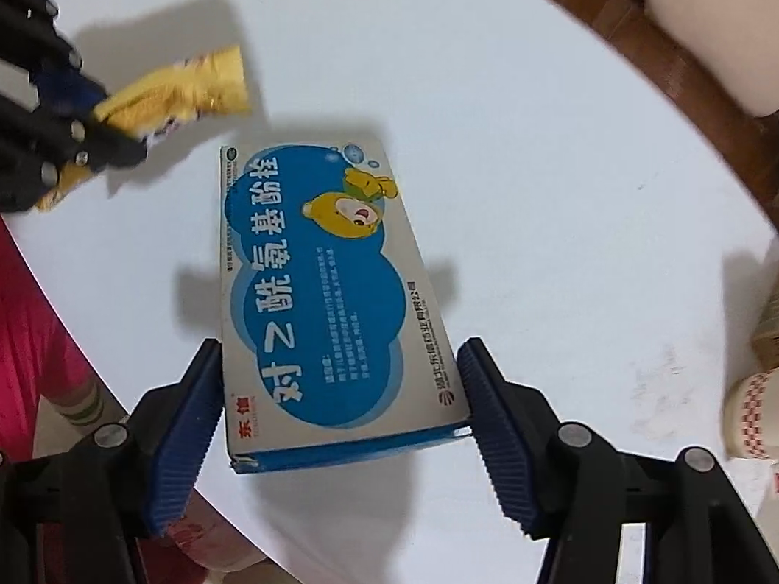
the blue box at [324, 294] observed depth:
12.0 centimetres
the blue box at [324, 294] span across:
5.8 centimetres
